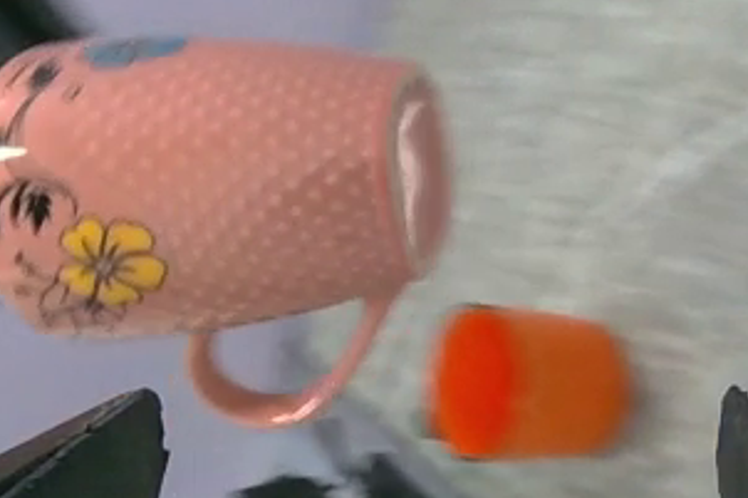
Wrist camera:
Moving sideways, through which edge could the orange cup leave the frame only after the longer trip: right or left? left
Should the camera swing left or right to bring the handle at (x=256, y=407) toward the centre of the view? left
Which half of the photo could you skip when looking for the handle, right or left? right
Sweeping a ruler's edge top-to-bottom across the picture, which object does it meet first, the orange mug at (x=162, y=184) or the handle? the orange mug
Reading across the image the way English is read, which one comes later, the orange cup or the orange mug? the orange cup
